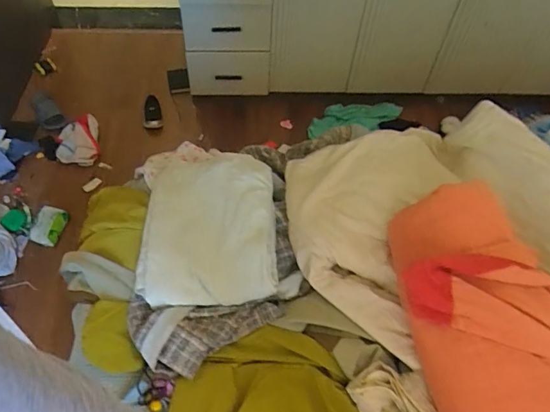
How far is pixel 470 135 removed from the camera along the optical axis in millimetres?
932

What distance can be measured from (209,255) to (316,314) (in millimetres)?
225

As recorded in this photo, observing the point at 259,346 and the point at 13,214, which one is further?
the point at 13,214

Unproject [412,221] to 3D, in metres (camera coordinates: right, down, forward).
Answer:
(0.236, 0.027, 0.785)

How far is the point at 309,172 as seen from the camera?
0.96 m

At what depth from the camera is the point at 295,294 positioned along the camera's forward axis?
2.795 feet

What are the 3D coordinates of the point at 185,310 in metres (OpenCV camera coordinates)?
(-0.165, 0.193, 0.812)

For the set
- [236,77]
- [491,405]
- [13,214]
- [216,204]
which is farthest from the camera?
[236,77]

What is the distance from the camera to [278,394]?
0.72 meters

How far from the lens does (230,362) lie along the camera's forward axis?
2.622ft

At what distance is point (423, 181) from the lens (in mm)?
919

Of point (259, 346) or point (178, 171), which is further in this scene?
point (178, 171)

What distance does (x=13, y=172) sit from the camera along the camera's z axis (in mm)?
1701

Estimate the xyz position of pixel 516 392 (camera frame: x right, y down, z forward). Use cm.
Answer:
(31.3, 24.3, 59.8)

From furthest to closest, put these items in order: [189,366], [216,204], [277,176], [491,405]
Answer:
[277,176], [216,204], [189,366], [491,405]

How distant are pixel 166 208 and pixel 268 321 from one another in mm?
316

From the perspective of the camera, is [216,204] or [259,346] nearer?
[259,346]

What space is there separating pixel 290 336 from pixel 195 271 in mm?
212

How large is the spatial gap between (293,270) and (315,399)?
0.25 meters

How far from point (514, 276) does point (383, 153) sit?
362 millimetres

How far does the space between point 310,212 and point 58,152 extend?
130.2cm

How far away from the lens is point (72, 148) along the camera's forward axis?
178.5 cm

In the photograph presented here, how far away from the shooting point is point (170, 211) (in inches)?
35.84
